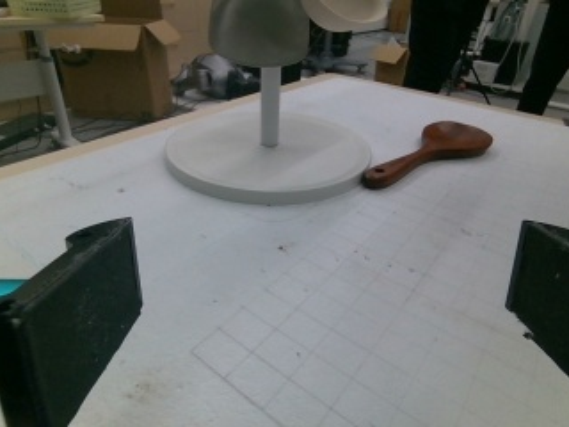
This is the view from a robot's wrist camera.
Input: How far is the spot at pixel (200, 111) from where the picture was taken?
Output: ~53.3 cm
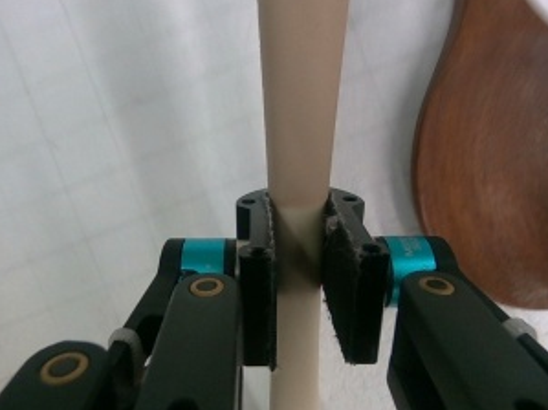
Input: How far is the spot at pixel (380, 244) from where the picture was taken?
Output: ~7.5 cm
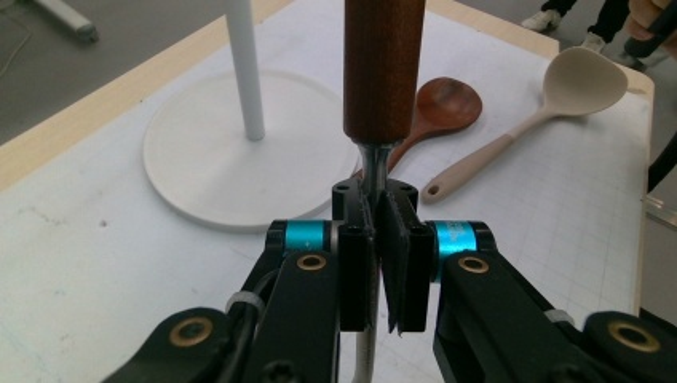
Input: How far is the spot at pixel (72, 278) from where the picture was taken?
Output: ~26.0 cm
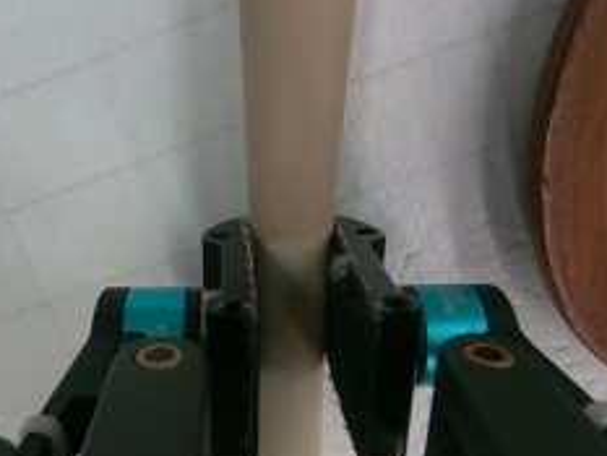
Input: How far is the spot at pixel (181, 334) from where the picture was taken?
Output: ~7.3 cm
